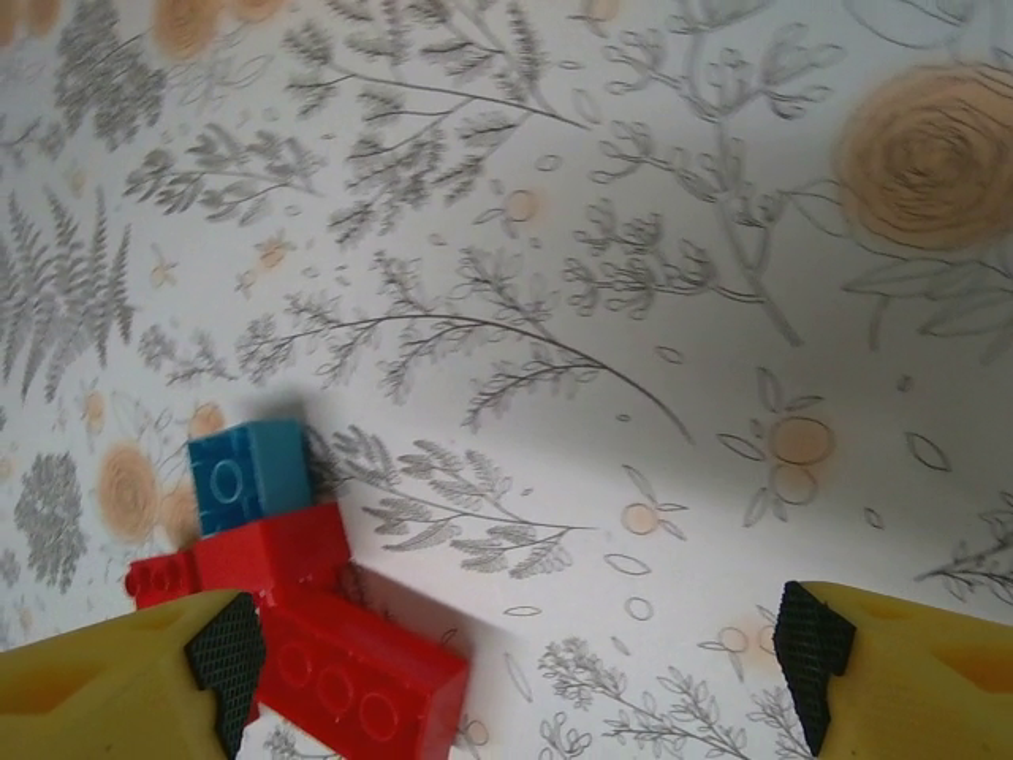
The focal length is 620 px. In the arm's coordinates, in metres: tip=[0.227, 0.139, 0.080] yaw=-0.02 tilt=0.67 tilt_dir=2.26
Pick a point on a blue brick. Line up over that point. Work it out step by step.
Blue brick: at (250, 475)
Where the gripper would land: (643, 532)
Gap right in the image ≈ -0.116 m
Gap up in the image ≈ 0.013 m
Image right, in the arm's axes = (cos(yaw), sin(yaw)) = (cos(-0.02), sin(-0.02)) = (1.000, -0.020)
Image up, in the arm's axes = (-sin(yaw), cos(yaw)) = (0.020, 1.000)
Move = gap right * image right + gap up * image up = -0.116 * (1.000, -0.020) + 0.013 * (0.020, 1.000) = (-0.116, 0.015) m
Target = tip + move = (0.227, 0.139) + (-0.116, 0.015) = (0.111, 0.154) m
Distance to move = sqrt((-0.116)^2 + 0.015^2) = 0.117 m
Lined up before the move (within 0.02 m)? 0.117 >= 0.02, so no
